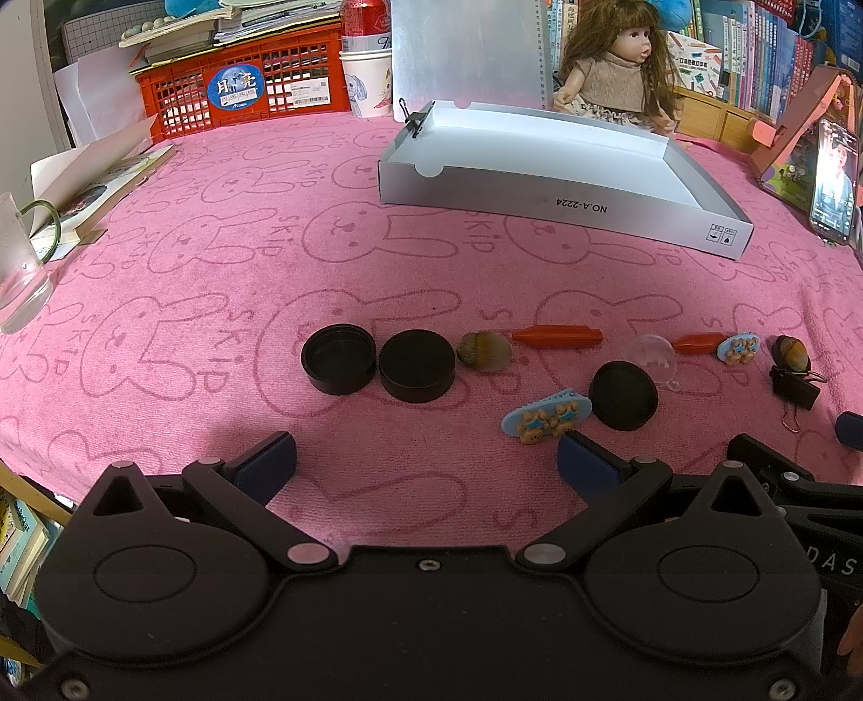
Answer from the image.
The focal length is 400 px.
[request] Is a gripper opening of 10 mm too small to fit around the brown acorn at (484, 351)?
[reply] Yes
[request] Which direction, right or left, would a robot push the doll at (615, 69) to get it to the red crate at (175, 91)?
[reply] Left
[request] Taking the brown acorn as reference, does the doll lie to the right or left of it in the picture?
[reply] Right
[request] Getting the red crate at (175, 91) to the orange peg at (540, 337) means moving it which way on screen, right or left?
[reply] Right
